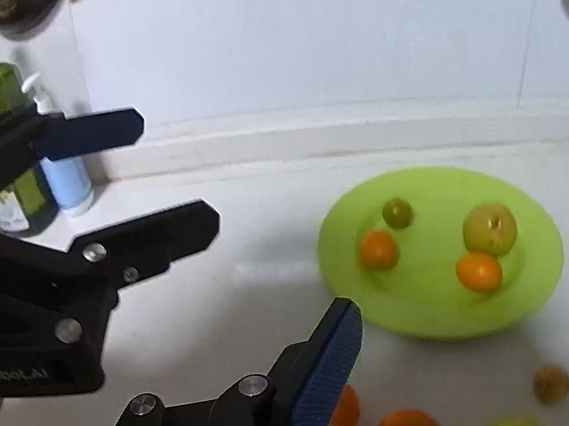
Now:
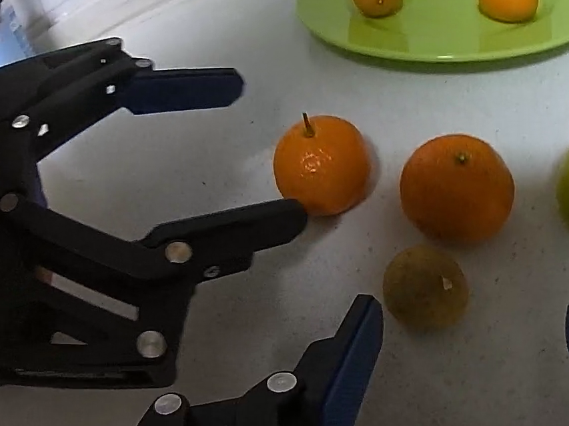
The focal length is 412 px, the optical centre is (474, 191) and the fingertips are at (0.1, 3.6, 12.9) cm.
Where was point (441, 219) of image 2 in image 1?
out of view
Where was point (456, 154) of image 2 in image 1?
out of view
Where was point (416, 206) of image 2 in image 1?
out of view
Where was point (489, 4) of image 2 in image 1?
[464, 278]
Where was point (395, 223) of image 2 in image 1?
out of view
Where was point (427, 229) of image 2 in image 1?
out of view
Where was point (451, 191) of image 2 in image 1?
out of view
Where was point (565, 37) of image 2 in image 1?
[518, 314]
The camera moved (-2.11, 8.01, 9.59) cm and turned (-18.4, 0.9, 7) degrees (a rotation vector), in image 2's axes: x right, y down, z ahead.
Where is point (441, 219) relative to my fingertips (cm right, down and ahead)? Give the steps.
Same point in image 1: out of view, so can't triangulate
Depth: about 13.9 cm
Right of the camera = (x - centre x) * depth / focal length = (441 - 474) * 13.9 / 412 = -1.1 cm
Down from the camera = (y - centre y) * depth / focal length = (219 - 191) * 13.9 / 412 = 0.9 cm
Offset = (right, down, depth) - fingertips = (-1.1, 0.9, 13.9) - (0.1, 3.6, 12.9) = (-1.2, -2.7, 1.0) cm
Is that point where the fingertips would close? no
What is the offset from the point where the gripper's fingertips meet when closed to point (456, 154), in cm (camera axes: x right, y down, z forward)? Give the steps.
Same point in image 1: out of view, so can't triangulate
Depth: about 14.1 cm
Right of the camera = (x - centre x) * depth / focal length = (456 - 474) * 14.1 / 412 = -0.6 cm
Down from the camera = (y - centre y) * depth / focal length = (154 - 191) * 14.1 / 412 = -1.3 cm
Offset = (right, down, depth) - fingertips = (-0.6, -1.3, 14.1) - (0.1, 3.6, 12.9) = (-0.7, -4.9, 1.2) cm
Is that point where the fingertips would close? no
